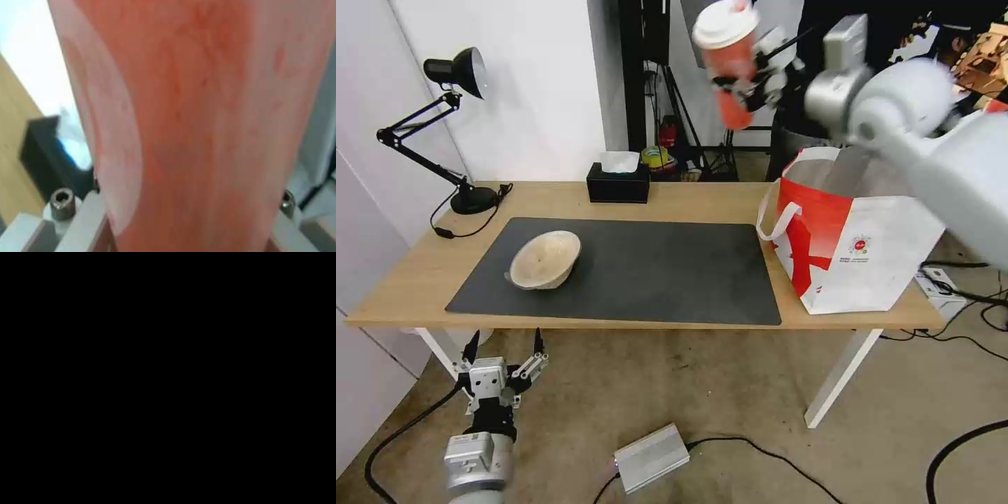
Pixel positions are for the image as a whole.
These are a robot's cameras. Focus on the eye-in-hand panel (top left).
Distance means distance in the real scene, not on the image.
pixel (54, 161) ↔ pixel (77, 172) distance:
54 mm.
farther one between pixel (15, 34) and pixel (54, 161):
Pixel (15, 34).
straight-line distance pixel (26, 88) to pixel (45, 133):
281 mm.
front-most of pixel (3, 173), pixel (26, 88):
Pixel (3, 173).
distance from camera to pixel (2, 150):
629 mm.
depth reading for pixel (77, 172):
613 mm.
